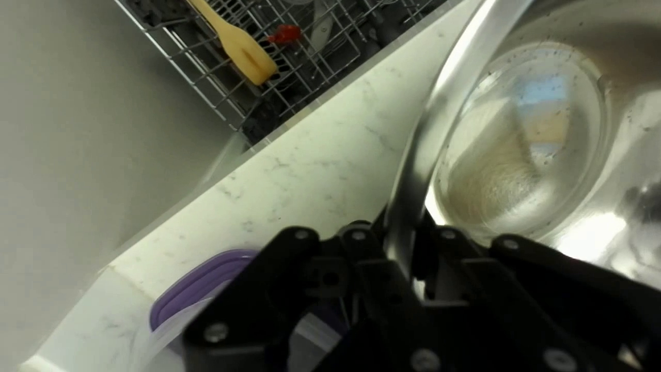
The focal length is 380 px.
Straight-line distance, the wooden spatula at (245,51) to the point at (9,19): 31 centimetres.
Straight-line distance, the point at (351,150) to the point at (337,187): 4 centimetres.
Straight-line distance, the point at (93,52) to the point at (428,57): 52 centimetres.
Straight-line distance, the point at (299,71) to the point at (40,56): 37 centimetres.
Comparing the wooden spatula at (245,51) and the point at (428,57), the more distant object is the wooden spatula at (245,51).
